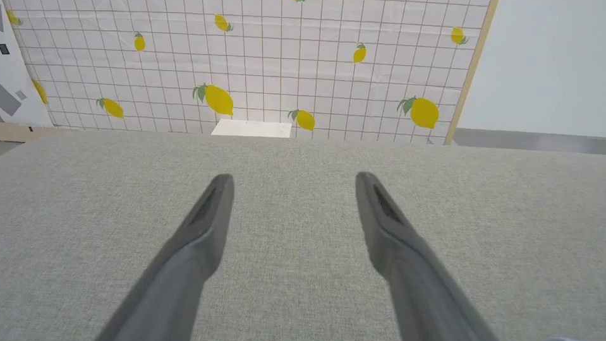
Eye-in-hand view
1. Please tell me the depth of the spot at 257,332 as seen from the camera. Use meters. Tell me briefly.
Maybe 0.184 m.
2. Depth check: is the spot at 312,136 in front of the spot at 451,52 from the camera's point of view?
No
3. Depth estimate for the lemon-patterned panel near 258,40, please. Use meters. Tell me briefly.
That's 0.734 m.
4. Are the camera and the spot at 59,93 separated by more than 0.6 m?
Yes
